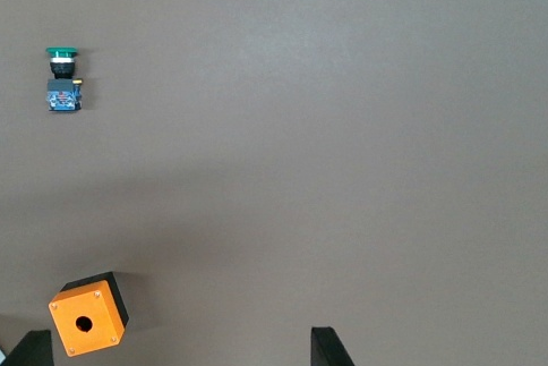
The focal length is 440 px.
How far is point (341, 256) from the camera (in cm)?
60.0
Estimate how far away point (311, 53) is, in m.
0.556
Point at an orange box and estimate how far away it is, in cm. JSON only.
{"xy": [88, 312], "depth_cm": 55.7}
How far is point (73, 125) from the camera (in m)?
0.581
